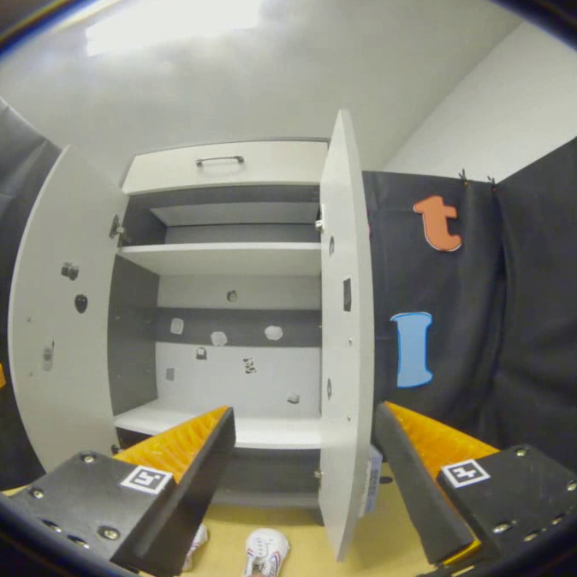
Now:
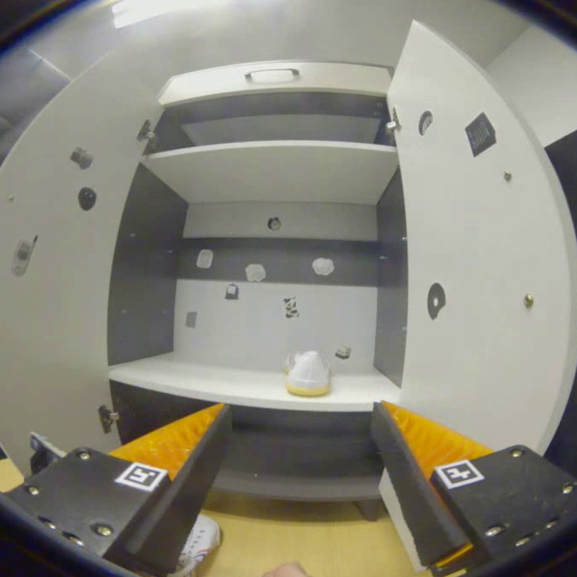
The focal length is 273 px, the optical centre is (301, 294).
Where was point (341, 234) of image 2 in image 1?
[288, 304]
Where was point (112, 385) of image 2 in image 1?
[118, 431]
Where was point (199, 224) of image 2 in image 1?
[170, 295]
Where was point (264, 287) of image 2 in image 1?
[226, 349]
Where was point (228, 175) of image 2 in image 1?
[189, 262]
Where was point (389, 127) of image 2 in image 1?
[318, 225]
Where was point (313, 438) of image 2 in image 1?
[273, 466]
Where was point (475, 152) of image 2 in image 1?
[345, 306]
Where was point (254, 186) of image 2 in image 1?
[212, 268]
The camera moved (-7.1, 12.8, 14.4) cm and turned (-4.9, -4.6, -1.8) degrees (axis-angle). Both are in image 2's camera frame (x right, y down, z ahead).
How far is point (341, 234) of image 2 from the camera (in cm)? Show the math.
In image 1: (288, 304)
Lens distortion: too large to triangulate
Depth by eye ~ 65.2 cm
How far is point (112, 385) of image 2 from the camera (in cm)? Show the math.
In image 1: (118, 431)
Lens distortion: too large to triangulate
Depth by eye ~ 35.7 cm
